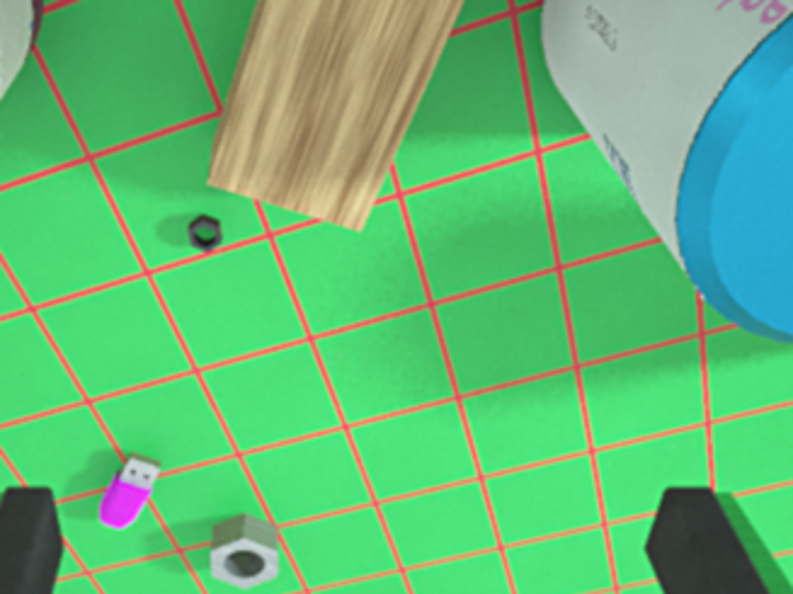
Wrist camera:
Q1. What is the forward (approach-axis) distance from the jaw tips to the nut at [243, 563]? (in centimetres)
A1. 16.4

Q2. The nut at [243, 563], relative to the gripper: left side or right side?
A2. left

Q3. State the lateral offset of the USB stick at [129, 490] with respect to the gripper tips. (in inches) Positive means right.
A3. -2.5

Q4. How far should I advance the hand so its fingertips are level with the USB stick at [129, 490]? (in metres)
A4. 0.159

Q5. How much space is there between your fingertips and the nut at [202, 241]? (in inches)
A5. 6.9

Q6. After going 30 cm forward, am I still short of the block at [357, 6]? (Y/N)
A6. N.

